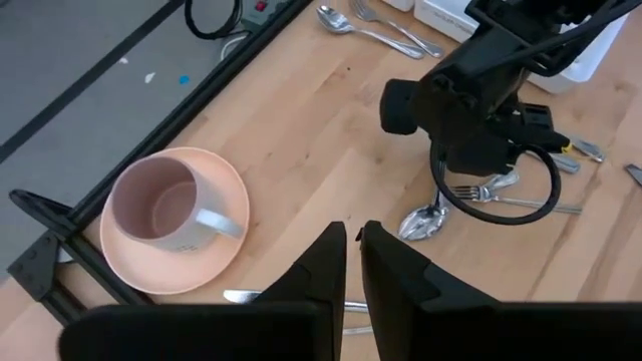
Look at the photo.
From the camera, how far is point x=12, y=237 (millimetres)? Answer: 1304 millimetres
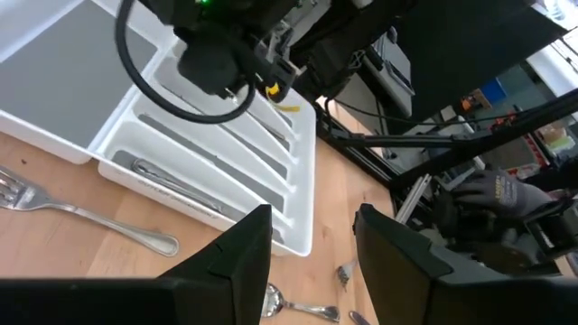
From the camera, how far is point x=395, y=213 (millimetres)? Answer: 720 millimetres
